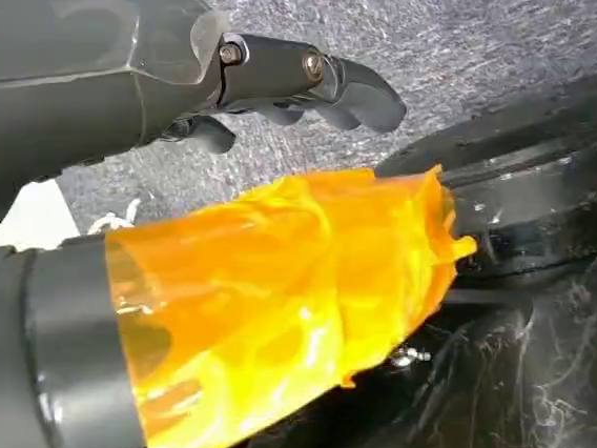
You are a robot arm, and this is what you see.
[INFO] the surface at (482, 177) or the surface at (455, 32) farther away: the surface at (455, 32)
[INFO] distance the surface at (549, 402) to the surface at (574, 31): 0.585 m
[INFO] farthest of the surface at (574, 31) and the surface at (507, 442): the surface at (574, 31)
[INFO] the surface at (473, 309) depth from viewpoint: 0.145 m
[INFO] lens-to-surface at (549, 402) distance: 0.140 m
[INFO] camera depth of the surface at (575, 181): 0.139 m
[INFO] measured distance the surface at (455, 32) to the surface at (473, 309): 0.594 m
